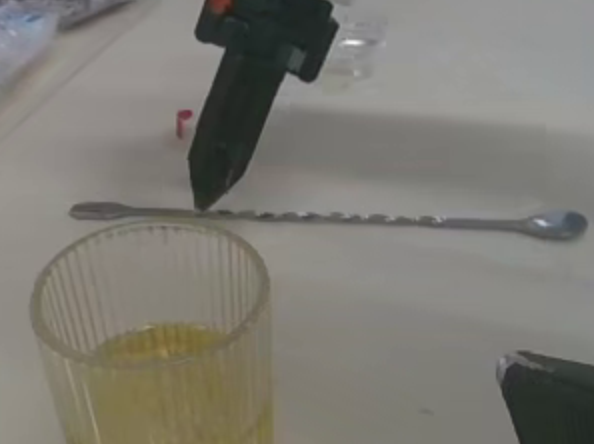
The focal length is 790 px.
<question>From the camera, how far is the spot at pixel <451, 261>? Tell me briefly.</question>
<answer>Depth: 360 millimetres.</answer>
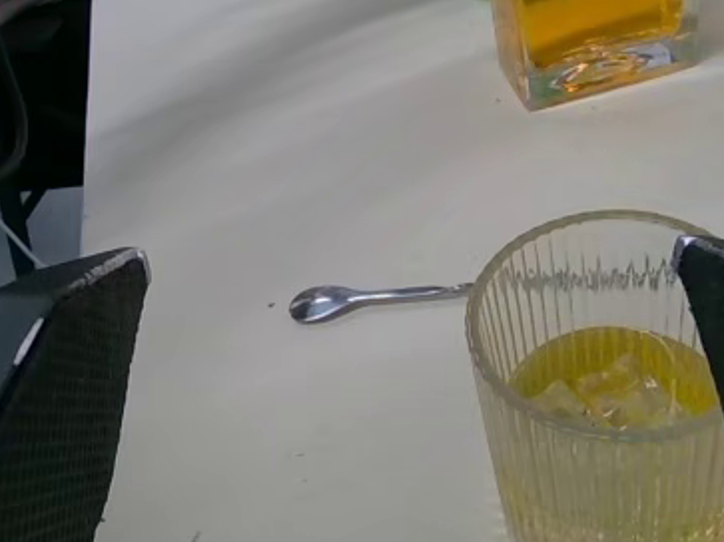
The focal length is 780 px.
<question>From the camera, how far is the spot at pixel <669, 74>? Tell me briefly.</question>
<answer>Depth: 383 millimetres.</answer>
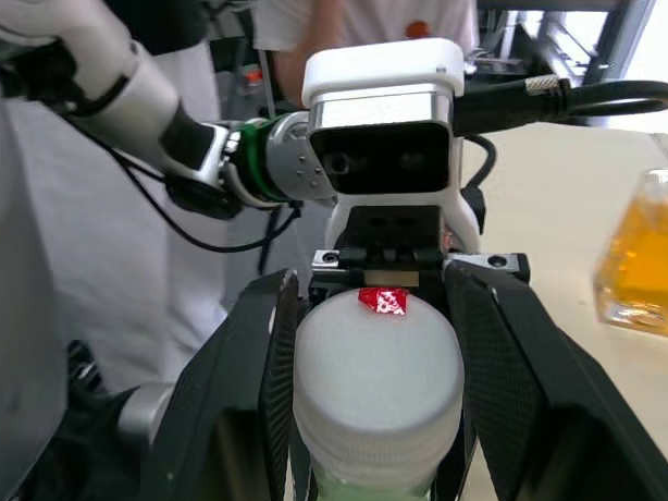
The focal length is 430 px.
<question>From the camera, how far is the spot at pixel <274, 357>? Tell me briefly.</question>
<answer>Depth: 69 millimetres.</answer>
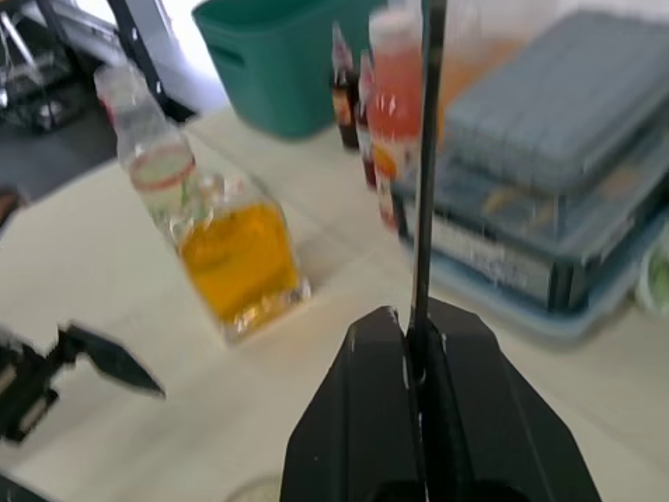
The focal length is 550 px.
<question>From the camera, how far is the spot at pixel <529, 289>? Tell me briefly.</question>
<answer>Depth: 400 millimetres.</answer>
